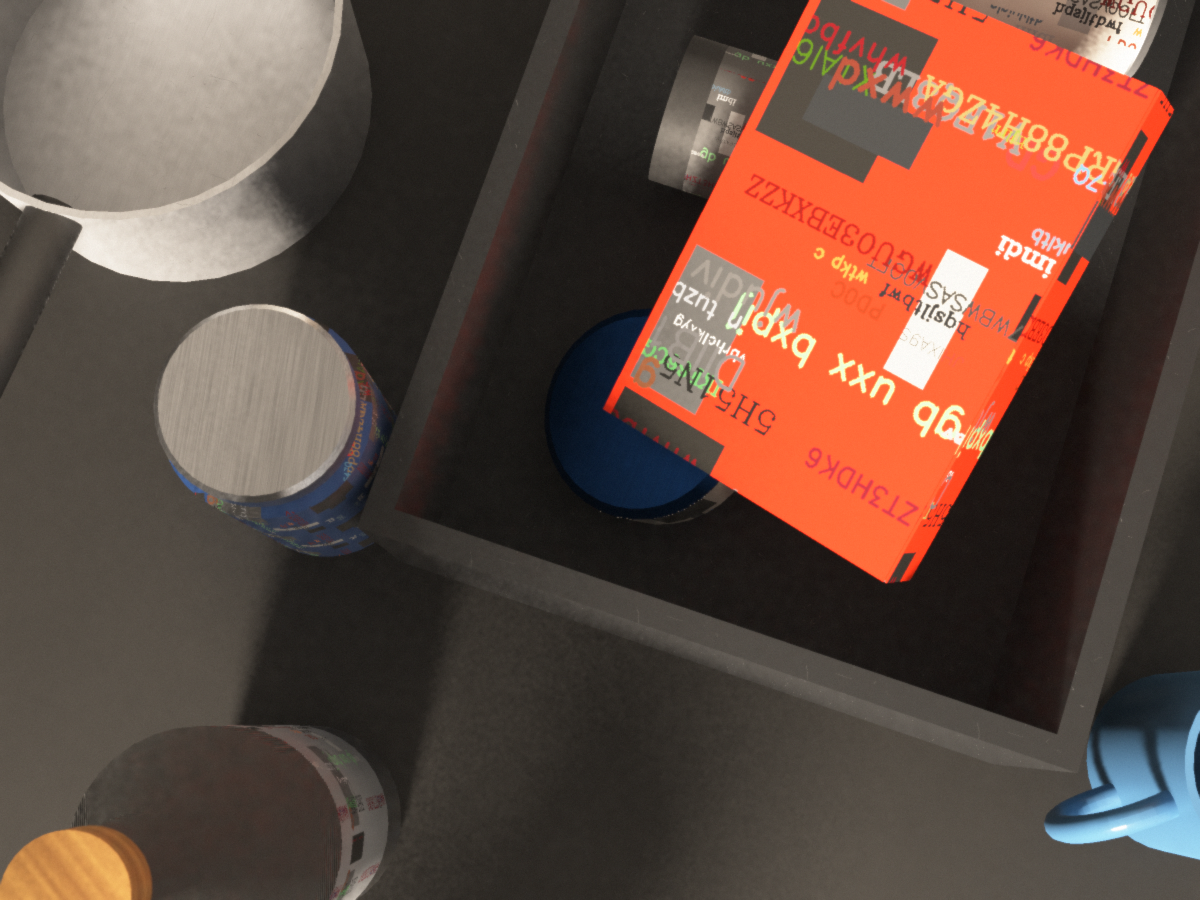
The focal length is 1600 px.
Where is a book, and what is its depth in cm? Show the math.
Pixel: (884, 266)
Endpoints: (744, 495), (1008, 25)
Span in the image = sqrt((1008 - 744)^2 + (495 - 25)^2) = 539 px
Physical span: about 18.6 cm
Depth = focal length * physical span / span in the image = 1600 * 18.6 / 539 = 55.2 cm
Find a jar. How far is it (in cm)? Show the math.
Pixel: (275, 425)
Endpoints: (166, 359), (375, 474)
Span in the image = sqrt((375 - 166)^2 + (474 - 359)^2) = 239 px
Physical span: about 8.4 cm
Depth = focal length * physical span / span in the image = 1600 * 8.4 / 239 = 56.2 cm
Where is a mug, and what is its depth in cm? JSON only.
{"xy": [1141, 766], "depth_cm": 59.3}
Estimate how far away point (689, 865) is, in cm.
65.4
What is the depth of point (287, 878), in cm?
45.8
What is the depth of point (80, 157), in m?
0.702
